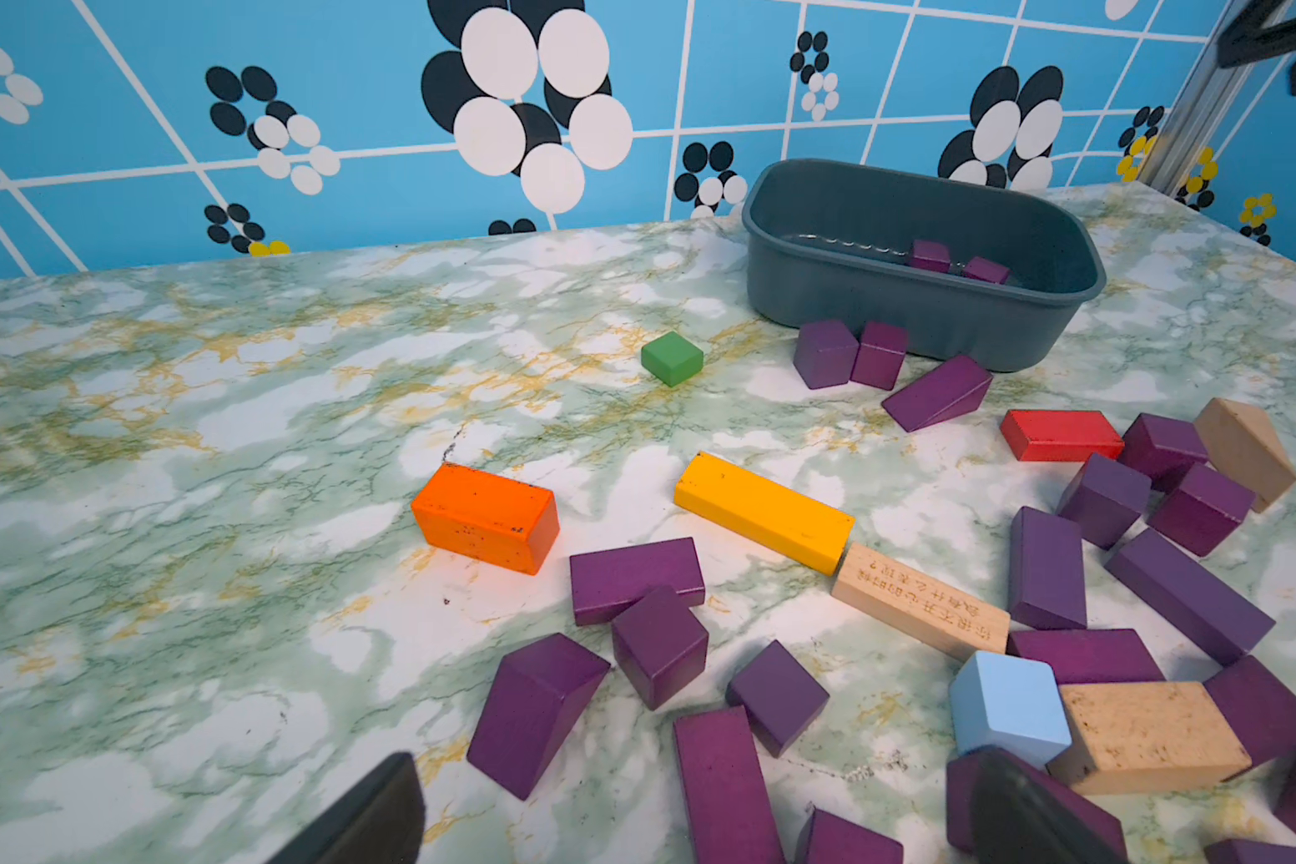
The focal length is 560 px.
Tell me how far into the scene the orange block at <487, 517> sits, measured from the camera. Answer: 26 centimeters
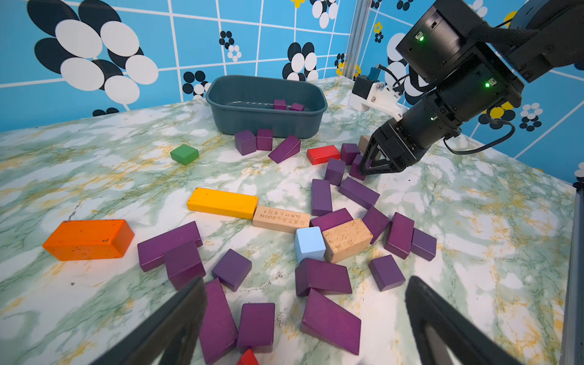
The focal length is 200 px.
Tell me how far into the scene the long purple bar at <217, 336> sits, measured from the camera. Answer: 18 centimeters
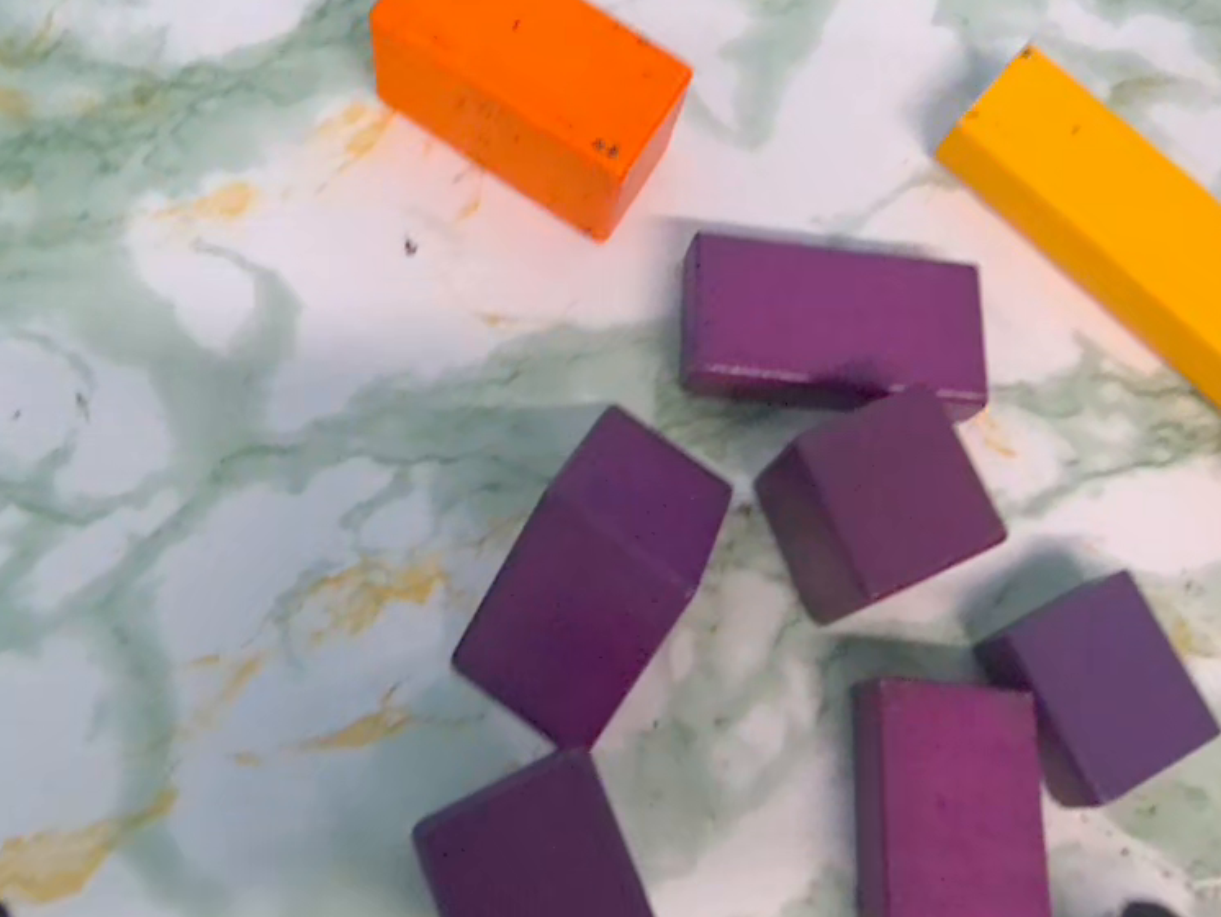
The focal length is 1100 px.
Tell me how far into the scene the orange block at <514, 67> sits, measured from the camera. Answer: 21 centimeters
